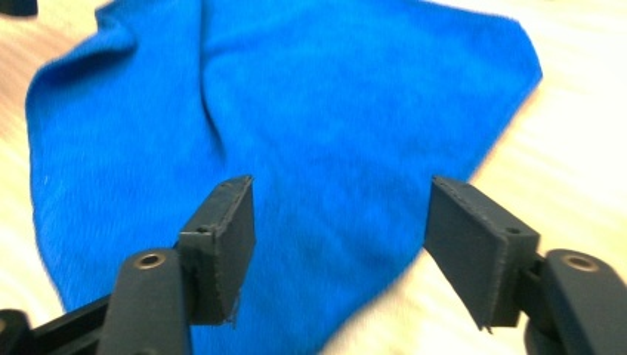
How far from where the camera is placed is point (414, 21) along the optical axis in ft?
0.738

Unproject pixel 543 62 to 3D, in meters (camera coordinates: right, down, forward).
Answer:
(0.147, -0.073, 0.203)

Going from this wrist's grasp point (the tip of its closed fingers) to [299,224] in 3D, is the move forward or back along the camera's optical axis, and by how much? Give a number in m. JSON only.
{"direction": "forward", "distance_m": 0.038}

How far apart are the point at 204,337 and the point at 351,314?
0.058 meters

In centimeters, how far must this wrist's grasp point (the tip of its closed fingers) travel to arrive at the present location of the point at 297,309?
5.3

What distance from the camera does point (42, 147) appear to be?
184 mm

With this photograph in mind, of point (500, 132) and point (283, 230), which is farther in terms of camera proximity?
point (500, 132)

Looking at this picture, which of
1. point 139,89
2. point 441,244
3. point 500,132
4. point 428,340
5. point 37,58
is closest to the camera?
point 441,244

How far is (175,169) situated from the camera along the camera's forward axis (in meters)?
0.168

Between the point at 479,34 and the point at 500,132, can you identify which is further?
the point at 479,34

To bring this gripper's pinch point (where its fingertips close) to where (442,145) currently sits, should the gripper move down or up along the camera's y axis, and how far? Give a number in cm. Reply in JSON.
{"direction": "up", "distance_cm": 2.3}

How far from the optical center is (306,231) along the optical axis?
149 millimetres

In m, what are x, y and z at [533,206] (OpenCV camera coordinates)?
(0.103, 0.014, 0.150)

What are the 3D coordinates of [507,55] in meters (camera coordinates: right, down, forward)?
(0.118, -0.074, 0.193)

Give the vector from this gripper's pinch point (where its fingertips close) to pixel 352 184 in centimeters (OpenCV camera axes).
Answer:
(1.1, -0.3, 4.8)

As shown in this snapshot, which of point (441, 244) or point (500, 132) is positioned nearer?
point (441, 244)

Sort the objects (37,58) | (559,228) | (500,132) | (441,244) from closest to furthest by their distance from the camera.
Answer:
(441,244) < (559,228) < (500,132) < (37,58)

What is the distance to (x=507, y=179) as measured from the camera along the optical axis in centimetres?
15.8

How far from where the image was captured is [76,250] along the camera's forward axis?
0.147m

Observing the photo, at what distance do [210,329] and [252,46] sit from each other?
17.7 centimetres

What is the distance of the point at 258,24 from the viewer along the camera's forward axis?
23.5 centimetres

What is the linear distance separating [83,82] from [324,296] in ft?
0.689

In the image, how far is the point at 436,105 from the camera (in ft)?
0.601

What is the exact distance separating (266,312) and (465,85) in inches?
6.48

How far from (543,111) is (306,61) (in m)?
0.143

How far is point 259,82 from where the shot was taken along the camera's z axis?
7.90 inches

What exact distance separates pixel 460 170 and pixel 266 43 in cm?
15.1
